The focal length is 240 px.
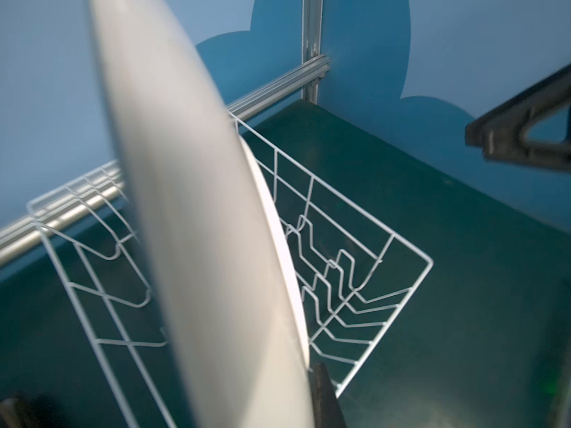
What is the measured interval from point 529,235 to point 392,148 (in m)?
0.316

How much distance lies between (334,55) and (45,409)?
806 millimetres

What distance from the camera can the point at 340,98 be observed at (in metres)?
0.680

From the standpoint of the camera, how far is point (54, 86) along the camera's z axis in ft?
1.198

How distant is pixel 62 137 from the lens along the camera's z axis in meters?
0.395

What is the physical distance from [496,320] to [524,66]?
397 mm

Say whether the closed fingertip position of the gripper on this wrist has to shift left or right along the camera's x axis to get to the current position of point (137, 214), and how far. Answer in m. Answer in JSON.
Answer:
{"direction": "left", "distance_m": 0.040}

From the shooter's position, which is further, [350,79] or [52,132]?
[350,79]

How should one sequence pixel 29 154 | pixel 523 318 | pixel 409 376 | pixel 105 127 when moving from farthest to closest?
pixel 105 127, pixel 29 154, pixel 523 318, pixel 409 376

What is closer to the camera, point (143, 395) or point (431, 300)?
point (143, 395)

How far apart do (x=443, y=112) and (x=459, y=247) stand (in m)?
0.284

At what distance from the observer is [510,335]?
32.5cm

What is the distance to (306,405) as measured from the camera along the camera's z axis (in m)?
0.068

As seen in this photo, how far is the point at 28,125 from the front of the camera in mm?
364

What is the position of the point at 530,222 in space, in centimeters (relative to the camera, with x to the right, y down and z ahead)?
(48.6, 1.5, 44.5)

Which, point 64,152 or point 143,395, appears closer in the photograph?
point 143,395

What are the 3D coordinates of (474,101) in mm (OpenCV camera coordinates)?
(375, -206, 475)

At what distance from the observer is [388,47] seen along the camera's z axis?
537 millimetres

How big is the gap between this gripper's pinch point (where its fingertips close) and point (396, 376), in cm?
29.9

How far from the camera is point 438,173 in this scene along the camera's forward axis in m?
0.527

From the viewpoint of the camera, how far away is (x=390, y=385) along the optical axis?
295 mm

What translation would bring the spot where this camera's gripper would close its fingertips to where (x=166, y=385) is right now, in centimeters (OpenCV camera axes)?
(-16.1, 15.1, 21.8)

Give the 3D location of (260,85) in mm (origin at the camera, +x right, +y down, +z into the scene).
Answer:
(-57, -281, 606)

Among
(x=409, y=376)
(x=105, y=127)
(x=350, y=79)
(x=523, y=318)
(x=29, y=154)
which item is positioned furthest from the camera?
(x=350, y=79)

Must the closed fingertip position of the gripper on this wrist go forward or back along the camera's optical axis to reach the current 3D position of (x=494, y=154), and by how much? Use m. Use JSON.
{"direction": "forward", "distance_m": 0.021}

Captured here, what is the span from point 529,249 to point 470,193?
14.1 centimetres

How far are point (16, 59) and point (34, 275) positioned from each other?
11.50 inches
